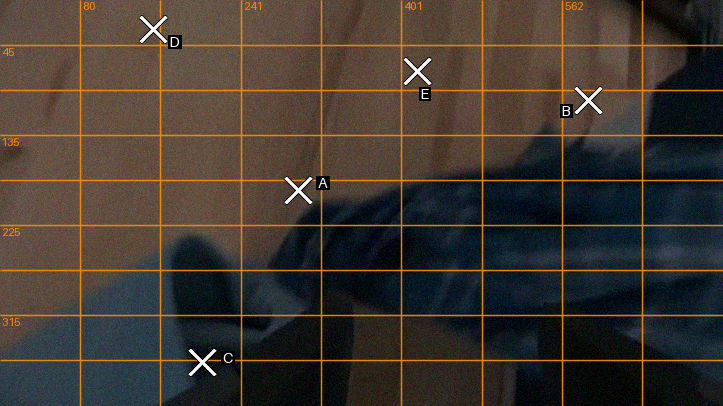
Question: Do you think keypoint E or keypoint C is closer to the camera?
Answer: keypoint C

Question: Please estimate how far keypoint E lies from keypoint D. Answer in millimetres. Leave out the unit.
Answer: 212

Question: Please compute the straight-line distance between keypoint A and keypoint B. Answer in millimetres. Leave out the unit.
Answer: 329

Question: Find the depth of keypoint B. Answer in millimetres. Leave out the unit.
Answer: 558

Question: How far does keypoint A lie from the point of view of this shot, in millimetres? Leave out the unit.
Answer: 412

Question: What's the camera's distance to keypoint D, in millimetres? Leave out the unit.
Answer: 403

